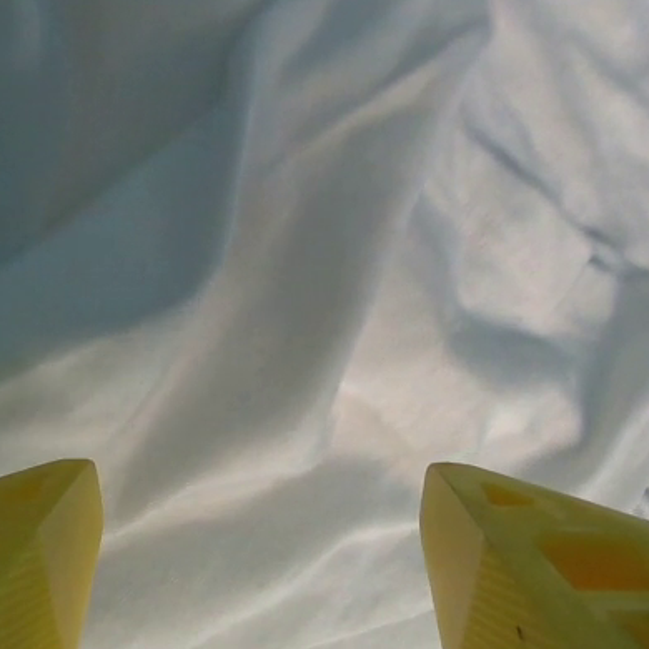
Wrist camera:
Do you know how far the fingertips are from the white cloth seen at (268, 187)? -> The straight-line distance between the gripper tips and the white cloth is 7.0 cm.
